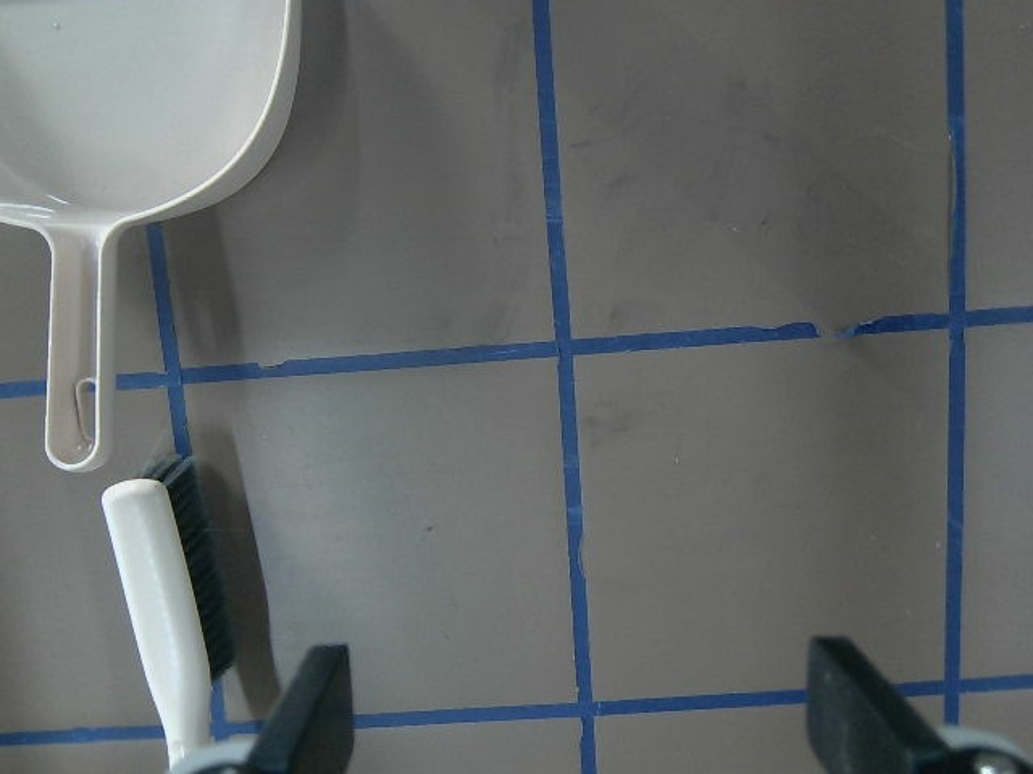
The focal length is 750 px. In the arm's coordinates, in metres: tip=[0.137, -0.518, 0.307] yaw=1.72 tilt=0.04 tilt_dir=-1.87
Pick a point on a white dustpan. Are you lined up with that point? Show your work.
White dustpan: pixel (146, 108)
Spot straight below the gripper: (557, 442)
Error right in the image: about -0.242 m
Error up in the image: about 0.206 m
Image right, in the arm's axes = (cos(yaw), sin(yaw)) = (cos(1.72), sin(1.72)) = (-0.149, 0.989)
Image up, in the arm's axes = (-sin(yaw), cos(yaw)) = (-0.989, -0.149)
Move = error right * image right + error up * image up = -0.242 * (-0.149, 0.989) + 0.206 * (-0.989, -0.149) = (-0.168, -0.270) m
New position = tip + move = (0.137, -0.518) + (-0.168, -0.270) = (-0.031, -0.788) m
Length of the move = sqrt((-0.168)^2 + (-0.270)^2) = 0.318 m
Lined up (within 0.02 m)? 0.318 >= 0.02, so no
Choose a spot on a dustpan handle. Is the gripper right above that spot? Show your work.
Dustpan handle: pixel (81, 363)
Spot straight below the gripper: (557, 442)
Error right in the image: about -0.256 m
Error up in the image: about 0.057 m
Image right, in the arm's axes = (cos(yaw), sin(yaw)) = (cos(1.72), sin(1.72)) = (-0.149, 0.989)
Image up, in the arm's axes = (-sin(yaw), cos(yaw)) = (-0.989, -0.149)
Move = error right * image right + error up * image up = -0.256 * (-0.149, 0.989) + 0.057 * (-0.989, -0.149) = (-0.018, -0.262) m
New position = tip + move = (0.137, -0.518) + (-0.018, -0.262) = (0.119, -0.780) m
Length of the move = sqrt((-0.018)^2 + (-0.262)^2) = 0.263 m
Lined up (within 0.02 m)? 0.263 >= 0.02, so no
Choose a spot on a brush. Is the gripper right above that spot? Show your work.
Brush: pixel (155, 515)
Spot straight below the gripper: (557, 442)
Error right in the image: about -0.229 m
Error up in the image: about -0.031 m
Image right, in the arm's axes = (cos(yaw), sin(yaw)) = (cos(1.72), sin(1.72)) = (-0.149, 0.989)
Image up, in the arm's axes = (-sin(yaw), cos(yaw)) = (-0.989, -0.149)
Move = error right * image right + error up * image up = -0.229 * (-0.149, 0.989) + (-0.031) * (-0.989, -0.149) = (0.065, -0.222) m
New position = tip + move = (0.137, -0.518) + (0.065, -0.222) = (0.202, -0.740) m
Length of the move = sqrt(0.065^2 + (-0.222)^2) = 0.231 m
Lined up (within 0.02 m)? 0.231 >= 0.02, so no
